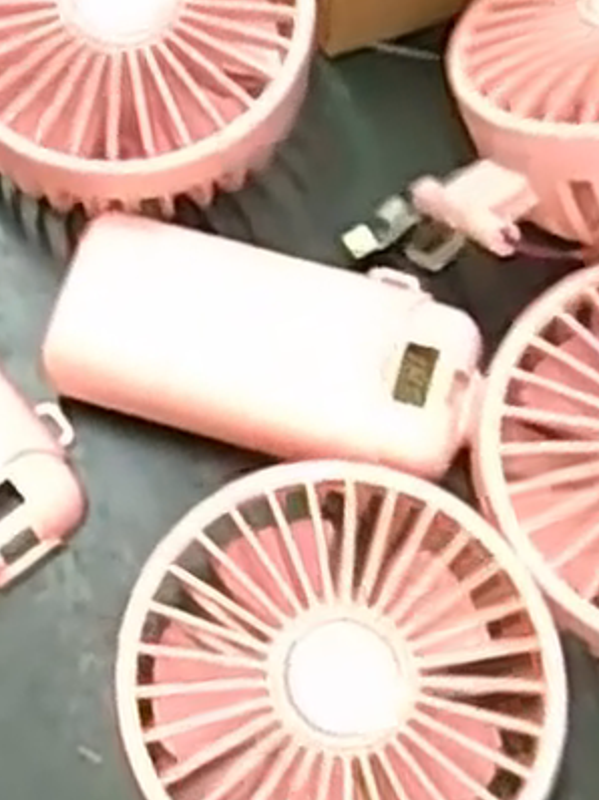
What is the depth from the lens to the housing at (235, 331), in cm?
34.6
